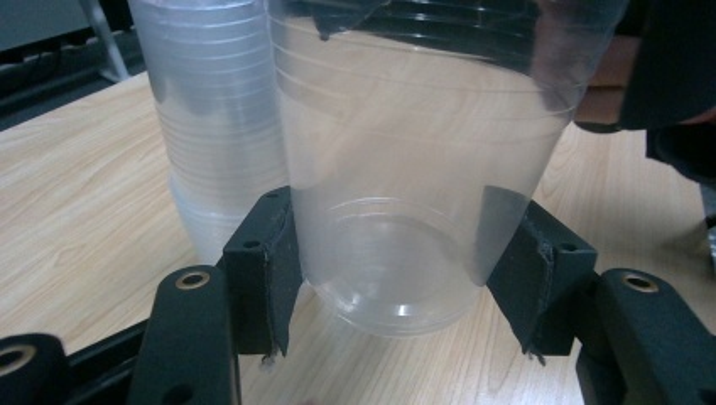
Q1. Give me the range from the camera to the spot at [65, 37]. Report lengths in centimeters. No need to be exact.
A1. Around 170 cm

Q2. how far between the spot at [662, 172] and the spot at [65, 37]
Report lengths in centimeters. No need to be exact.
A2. Around 227 cm

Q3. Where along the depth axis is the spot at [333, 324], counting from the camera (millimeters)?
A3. Around 226 mm

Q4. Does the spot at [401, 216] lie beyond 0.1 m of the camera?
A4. Nope

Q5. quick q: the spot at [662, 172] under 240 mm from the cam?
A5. Nope

